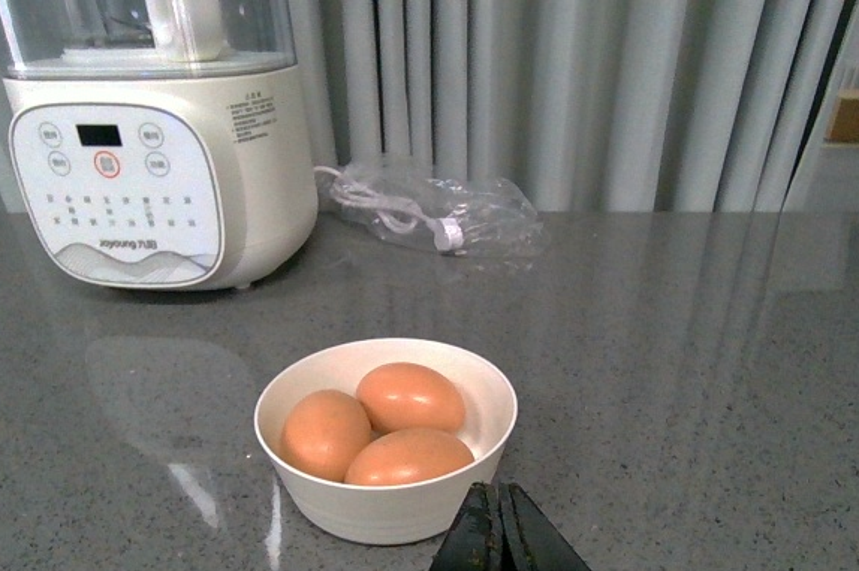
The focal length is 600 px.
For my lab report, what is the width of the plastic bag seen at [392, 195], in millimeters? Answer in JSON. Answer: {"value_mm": 69}
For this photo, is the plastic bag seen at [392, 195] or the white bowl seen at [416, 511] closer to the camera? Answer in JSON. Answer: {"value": "white bowl"}
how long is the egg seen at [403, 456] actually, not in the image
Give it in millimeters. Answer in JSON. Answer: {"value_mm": 50}
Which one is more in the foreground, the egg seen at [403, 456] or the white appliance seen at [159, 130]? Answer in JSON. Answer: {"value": "egg"}
